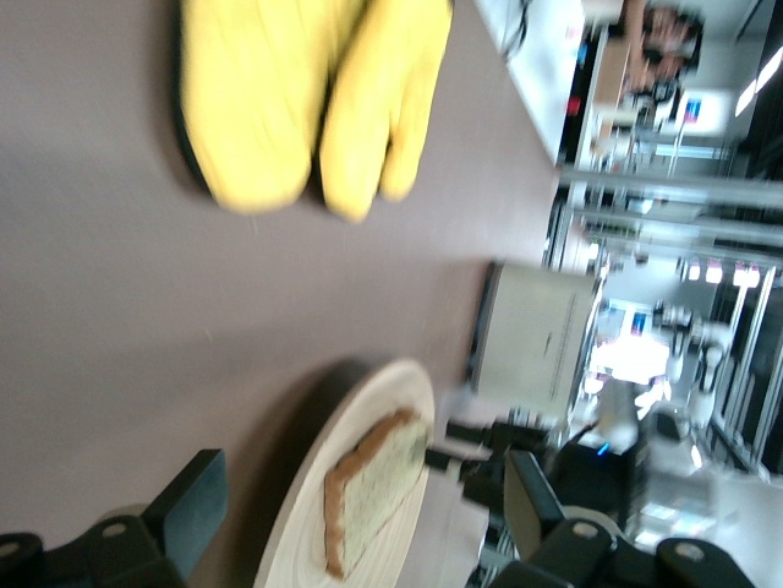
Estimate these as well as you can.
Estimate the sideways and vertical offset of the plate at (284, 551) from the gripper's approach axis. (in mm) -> left: 60 millimeters / down: 108 millimeters
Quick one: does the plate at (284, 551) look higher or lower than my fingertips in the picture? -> lower
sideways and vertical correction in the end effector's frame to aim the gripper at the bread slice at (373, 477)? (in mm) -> left: 8 millimeters / down: 108 millimeters
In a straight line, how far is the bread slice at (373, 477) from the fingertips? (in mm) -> ~251 millimeters
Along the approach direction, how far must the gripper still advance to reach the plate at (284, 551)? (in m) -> ~0.123 meters
